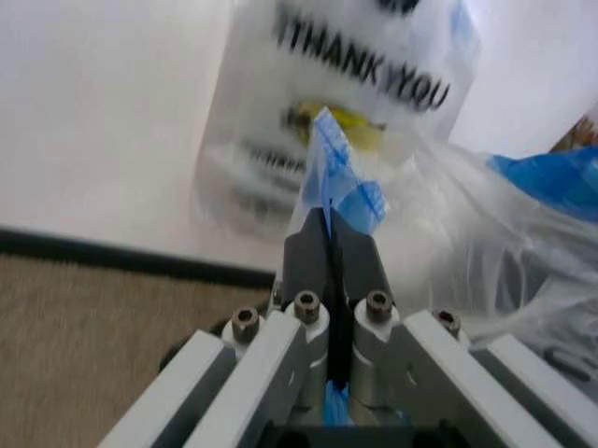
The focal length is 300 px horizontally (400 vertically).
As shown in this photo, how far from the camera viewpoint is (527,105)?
0.541m

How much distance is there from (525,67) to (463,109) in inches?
3.98

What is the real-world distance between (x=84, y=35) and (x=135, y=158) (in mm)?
138

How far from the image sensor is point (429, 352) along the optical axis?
67mm

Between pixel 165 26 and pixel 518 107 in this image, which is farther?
pixel 518 107

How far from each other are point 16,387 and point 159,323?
202 mm

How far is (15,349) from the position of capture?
1.493 feet

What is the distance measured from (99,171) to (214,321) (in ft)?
0.986

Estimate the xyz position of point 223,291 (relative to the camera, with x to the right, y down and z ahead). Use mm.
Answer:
(-162, 110, 666)

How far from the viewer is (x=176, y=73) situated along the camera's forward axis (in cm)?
38.6

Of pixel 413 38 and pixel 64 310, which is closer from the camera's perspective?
pixel 413 38

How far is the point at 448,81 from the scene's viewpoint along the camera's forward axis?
1.388ft

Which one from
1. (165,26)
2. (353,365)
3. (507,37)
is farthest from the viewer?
(507,37)

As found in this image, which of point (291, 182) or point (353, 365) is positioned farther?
point (291, 182)

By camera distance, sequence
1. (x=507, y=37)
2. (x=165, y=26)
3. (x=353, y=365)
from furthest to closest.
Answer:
(x=507, y=37), (x=165, y=26), (x=353, y=365)

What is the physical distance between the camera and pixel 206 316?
0.622 metres

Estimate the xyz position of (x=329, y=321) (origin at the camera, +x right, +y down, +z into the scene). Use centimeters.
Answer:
(0.9, 2.1, 8.9)

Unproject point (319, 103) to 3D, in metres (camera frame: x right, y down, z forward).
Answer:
(0.030, -0.127, 0.417)

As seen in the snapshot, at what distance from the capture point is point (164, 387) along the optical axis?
0.065m

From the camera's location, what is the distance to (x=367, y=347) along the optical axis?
8.5cm

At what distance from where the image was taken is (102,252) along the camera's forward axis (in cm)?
54.7

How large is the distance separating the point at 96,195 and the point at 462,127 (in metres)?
0.625

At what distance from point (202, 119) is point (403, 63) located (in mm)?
282
